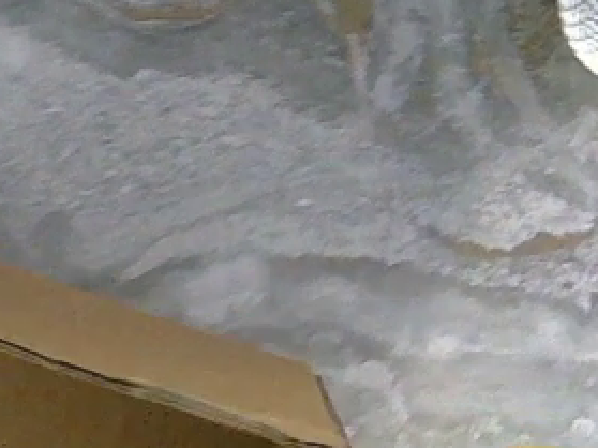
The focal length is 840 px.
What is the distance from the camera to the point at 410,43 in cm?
22.7

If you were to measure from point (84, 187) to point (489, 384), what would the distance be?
117mm

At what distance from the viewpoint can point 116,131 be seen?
229 mm

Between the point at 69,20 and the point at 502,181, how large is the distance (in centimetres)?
12.8

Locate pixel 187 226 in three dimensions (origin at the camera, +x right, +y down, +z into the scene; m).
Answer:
(-0.030, 0.000, 0.223)

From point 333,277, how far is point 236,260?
0.084 ft

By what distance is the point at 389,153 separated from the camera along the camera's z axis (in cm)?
22.3

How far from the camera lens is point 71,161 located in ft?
0.748

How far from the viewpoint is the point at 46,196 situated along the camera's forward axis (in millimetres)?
227

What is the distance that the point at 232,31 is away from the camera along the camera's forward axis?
23.1 cm

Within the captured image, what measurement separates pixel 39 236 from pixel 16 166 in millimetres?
22

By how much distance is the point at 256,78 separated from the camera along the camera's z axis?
0.228 metres

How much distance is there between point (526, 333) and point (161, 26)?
126 mm

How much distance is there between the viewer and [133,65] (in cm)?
23.1

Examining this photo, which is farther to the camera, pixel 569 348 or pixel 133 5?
pixel 133 5

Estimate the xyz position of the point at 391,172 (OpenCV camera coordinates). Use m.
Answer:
(0.023, -0.014, 0.222)

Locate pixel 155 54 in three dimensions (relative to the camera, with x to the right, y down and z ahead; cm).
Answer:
(-4.1, -4.8, 23.1)

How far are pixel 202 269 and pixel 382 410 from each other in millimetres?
58

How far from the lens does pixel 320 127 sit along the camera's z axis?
0.225m
